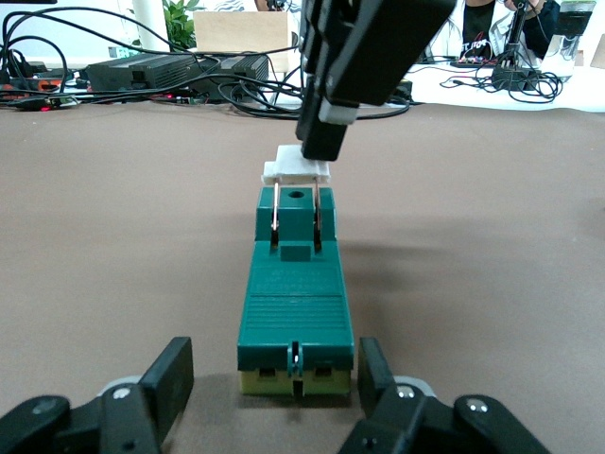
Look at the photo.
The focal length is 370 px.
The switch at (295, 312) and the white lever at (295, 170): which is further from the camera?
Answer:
the white lever
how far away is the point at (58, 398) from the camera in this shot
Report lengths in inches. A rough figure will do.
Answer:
approximately 4 inches
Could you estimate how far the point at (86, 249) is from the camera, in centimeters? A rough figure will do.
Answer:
approximately 24 centimeters
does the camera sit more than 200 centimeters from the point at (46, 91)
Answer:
no
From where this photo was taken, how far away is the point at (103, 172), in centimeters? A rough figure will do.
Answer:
approximately 35 centimeters
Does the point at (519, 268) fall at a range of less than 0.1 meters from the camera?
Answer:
no
